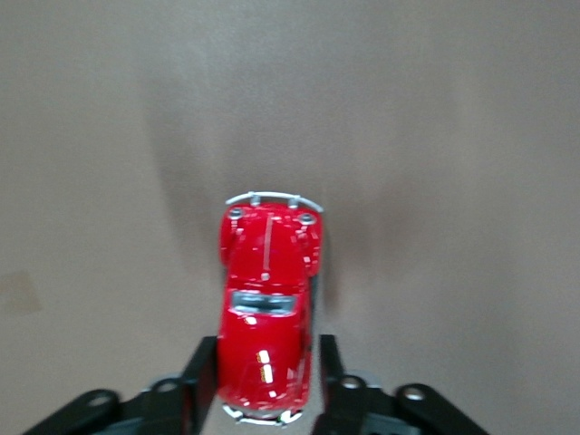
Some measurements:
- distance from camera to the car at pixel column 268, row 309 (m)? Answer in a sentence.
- The z-distance from the camera to the car at pixel column 268, row 309 is 0.139m.
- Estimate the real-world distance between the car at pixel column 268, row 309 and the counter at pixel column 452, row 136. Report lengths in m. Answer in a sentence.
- The straight-line distance between the car at pixel column 268, row 309 and the counter at pixel column 452, row 136 is 0.112m.
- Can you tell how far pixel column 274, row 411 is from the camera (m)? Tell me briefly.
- The depth at pixel column 274, row 411 is 0.146m.
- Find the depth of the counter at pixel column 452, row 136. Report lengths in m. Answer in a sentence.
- The range from the camera to the counter at pixel column 452, row 136 is 0.159m.
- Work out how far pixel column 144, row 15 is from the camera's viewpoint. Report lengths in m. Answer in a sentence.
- The distance between the lens and pixel column 144, row 15 is 0.157m.
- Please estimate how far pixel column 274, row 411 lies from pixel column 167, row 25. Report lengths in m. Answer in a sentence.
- Pixel column 274, row 411 and pixel column 167, row 25 sit about 0.175m from each other.
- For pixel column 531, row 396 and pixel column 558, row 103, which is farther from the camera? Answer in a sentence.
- Checking pixel column 531, row 396 against pixel column 558, row 103, the farther from the camera turns out to be pixel column 531, row 396.
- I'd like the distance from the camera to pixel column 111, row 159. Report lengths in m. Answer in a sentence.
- From where the picture was taken, pixel column 111, row 159 is about 0.168m away.
